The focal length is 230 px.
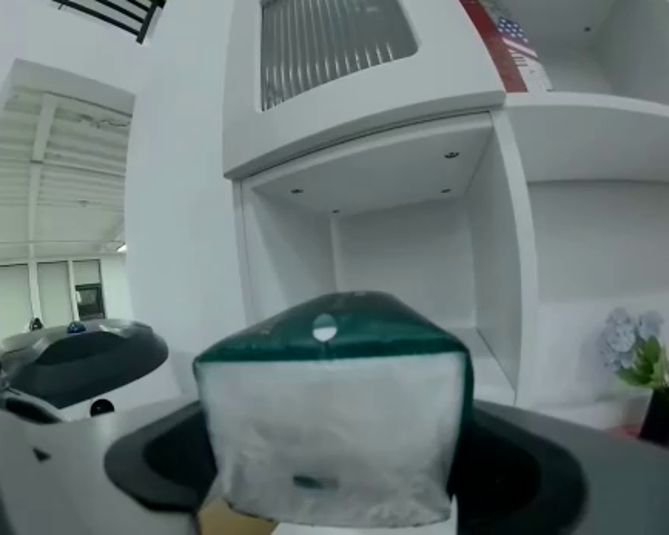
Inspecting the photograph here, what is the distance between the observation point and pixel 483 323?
307 mm

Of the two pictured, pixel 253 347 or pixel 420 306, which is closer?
pixel 253 347

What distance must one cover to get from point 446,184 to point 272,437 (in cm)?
35.2

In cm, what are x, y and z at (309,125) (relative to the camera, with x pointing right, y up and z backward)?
(-2.5, 13.8, -21.0)

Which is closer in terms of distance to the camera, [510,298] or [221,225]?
[510,298]

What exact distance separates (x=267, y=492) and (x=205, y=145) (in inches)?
34.31

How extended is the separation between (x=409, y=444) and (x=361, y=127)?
232mm

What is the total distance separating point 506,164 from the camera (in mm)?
159

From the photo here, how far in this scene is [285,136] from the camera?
0.221 meters

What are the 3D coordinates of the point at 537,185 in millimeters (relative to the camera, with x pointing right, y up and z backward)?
(363, 155, -334)

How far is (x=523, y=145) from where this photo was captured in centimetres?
21.2

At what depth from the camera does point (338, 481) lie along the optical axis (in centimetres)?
6.7

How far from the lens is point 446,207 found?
388mm

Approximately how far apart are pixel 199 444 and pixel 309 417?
48 millimetres

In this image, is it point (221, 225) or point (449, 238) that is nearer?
point (449, 238)

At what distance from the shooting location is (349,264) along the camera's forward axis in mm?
470

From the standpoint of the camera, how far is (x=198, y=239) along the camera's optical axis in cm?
68.9

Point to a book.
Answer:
(510, 47)
